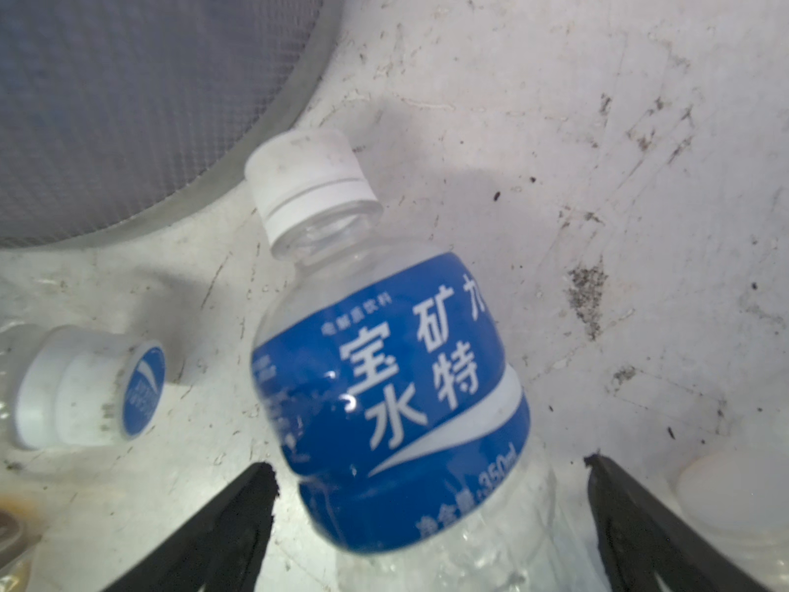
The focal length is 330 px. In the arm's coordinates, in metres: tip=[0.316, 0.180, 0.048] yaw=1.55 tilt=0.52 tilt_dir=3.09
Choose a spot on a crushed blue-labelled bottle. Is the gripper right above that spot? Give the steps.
Crushed blue-labelled bottle: at (392, 395)
Spot straight below the gripper: (424, 476)
Error right in the image ≈ -0.007 m
Error up in the image ≈ 0.029 m
Image right, in the arm's axes = (cos(yaw), sin(yaw)) = (cos(1.55), sin(1.55)) = (0.021, 1.000)
Image up, in the arm's axes = (-sin(yaw), cos(yaw)) = (-1.000, 0.021)
Move = error right · image right + error up · image up = -0.007 · (0.021, 1.000) + 0.029 · (-1.000, 0.021) = (-0.029, -0.006) m
Target = tip + move = (0.316, 0.180) + (-0.029, -0.006) = (0.287, 0.174) m
Distance to move = √((-0.029)² + (-0.006)²) = 0.030 m
Lined up (within 0.02 m)? 0.030 ≥ 0.02, so no
